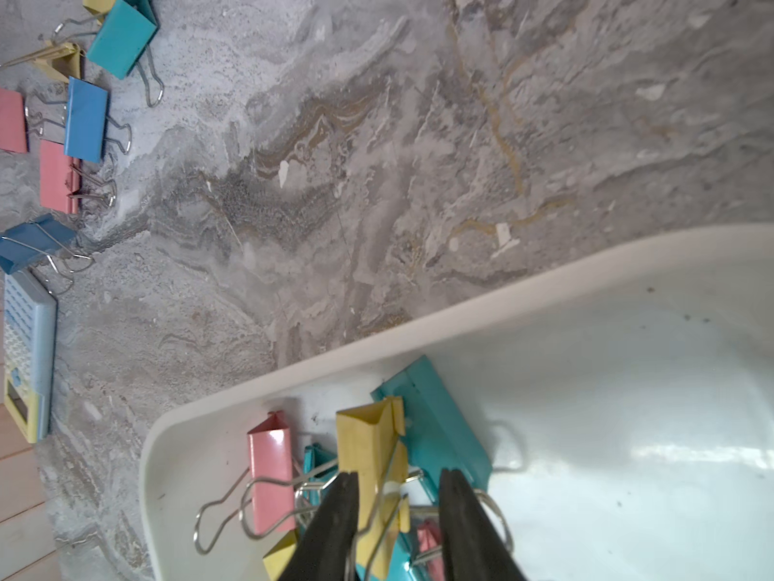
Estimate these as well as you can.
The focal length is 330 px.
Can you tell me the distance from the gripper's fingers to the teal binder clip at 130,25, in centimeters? ~27.8 centimeters
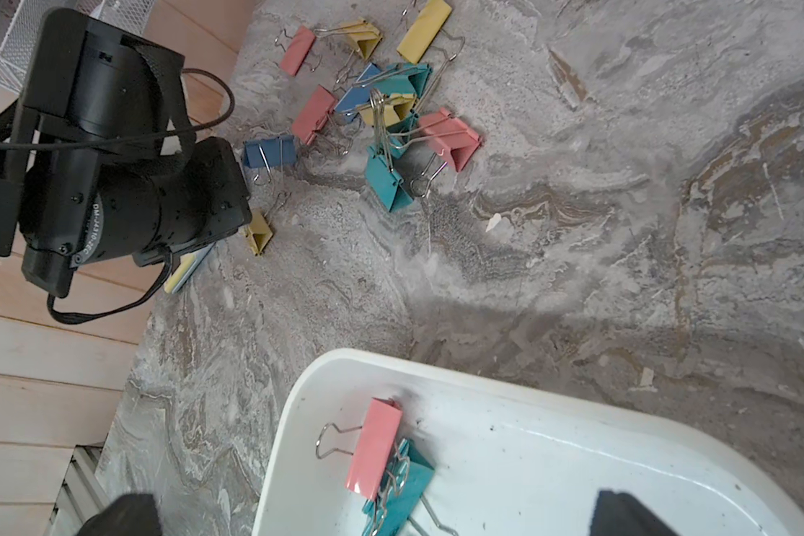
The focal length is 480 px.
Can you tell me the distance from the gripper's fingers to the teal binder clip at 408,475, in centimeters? ~18.6 centimeters
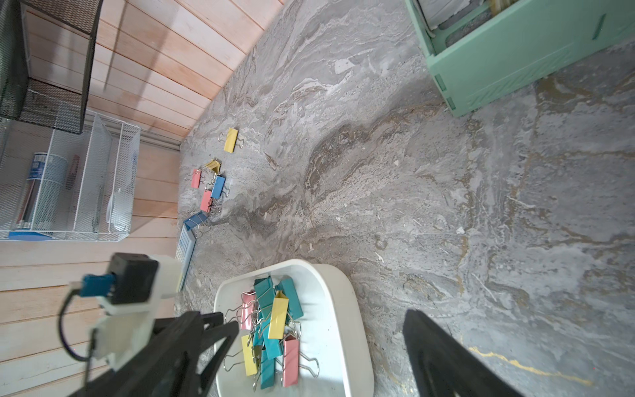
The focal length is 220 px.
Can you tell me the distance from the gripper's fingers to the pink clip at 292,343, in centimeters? ~25.2 centimeters
